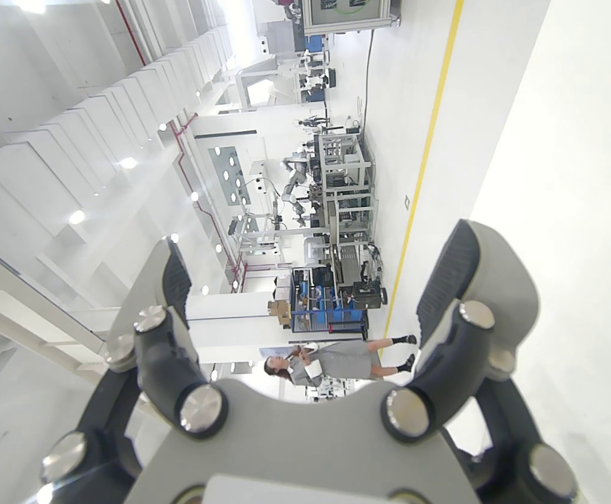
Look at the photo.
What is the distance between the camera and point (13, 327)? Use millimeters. Roughly 4022 mm.
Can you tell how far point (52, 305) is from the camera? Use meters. It's roughly 3.859 m from the lens.
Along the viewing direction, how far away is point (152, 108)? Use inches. About 172.6 in.
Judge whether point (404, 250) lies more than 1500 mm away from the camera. Yes
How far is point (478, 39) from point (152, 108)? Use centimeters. Around 491.0 cm.
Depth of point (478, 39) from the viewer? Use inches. I'd say 51.6 in.
